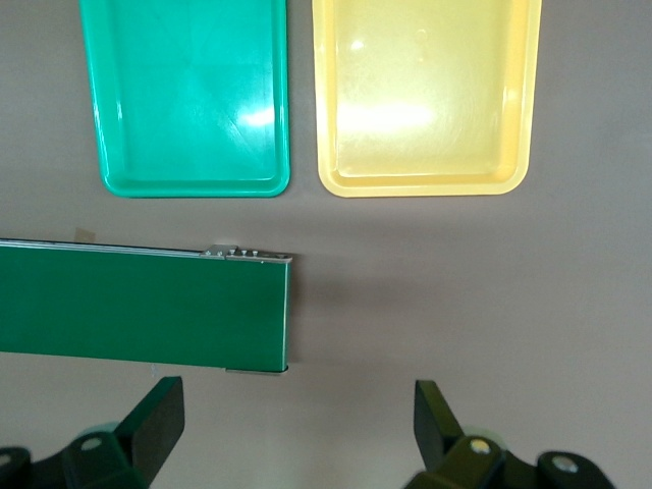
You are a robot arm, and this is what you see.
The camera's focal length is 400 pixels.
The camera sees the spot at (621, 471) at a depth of 24.0 inches.
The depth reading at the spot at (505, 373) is 23.0 inches.
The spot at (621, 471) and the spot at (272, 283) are 24.4 inches apart.
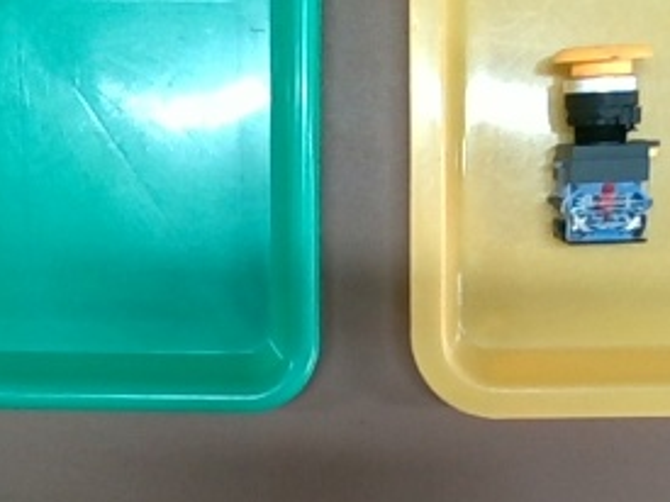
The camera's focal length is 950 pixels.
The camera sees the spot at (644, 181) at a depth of 15.0 inches.
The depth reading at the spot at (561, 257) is 16.2 inches.
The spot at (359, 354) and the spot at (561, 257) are 3.8 inches apart.
